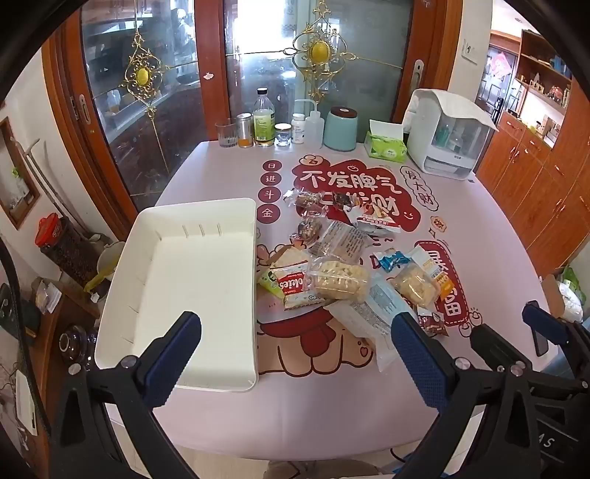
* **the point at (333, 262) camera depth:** 14.6 inches.
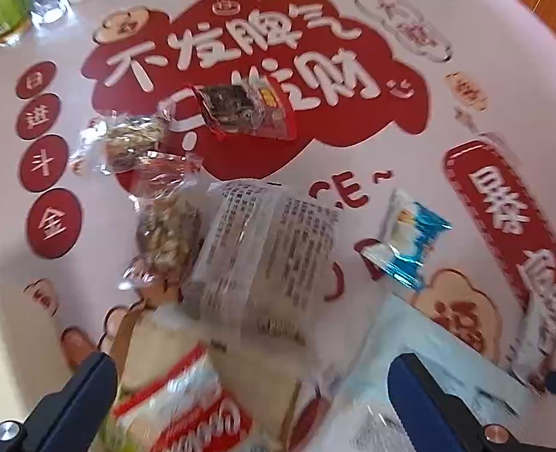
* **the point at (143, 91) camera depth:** 12.3 inches.
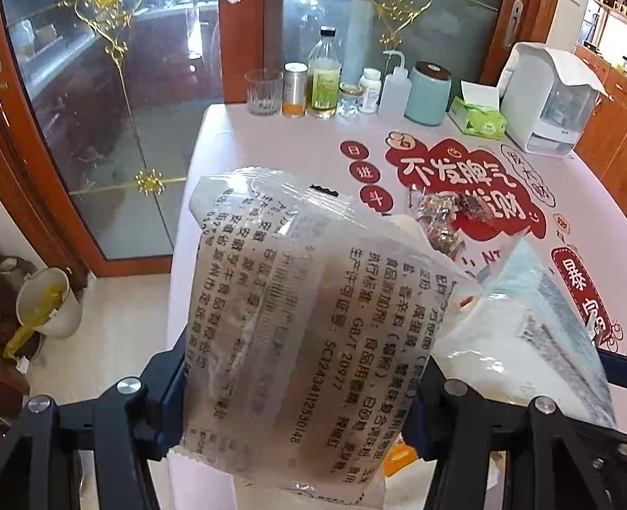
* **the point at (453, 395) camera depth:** 3.0 inches.
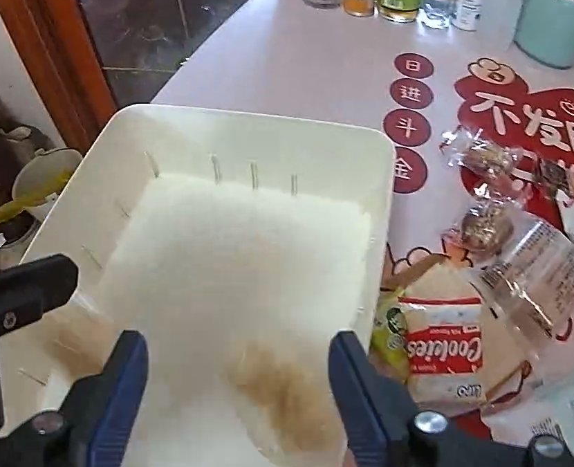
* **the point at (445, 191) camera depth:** 15.6 inches.
